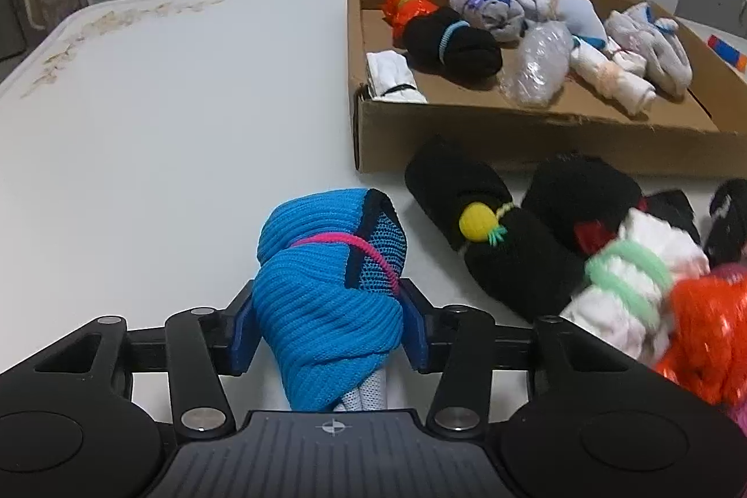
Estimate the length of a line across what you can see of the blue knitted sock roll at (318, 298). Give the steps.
Real size ≈ 4.2 cm
Edges: (252, 295), (399, 302)
Size in the image = √((399 - 252)² + (302 - 295)²) = 147 px
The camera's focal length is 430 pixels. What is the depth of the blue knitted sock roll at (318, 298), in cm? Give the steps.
Depth = focal length · real size / size in the image = 430 · 4.2 / 147 = 12.3 cm
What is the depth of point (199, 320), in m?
0.100
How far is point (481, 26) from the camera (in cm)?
31.2
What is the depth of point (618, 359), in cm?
6.9
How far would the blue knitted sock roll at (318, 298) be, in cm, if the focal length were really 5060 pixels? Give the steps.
Depth = focal length · real size / size in the image = 5060 · 4.2 / 147 = 144.6 cm
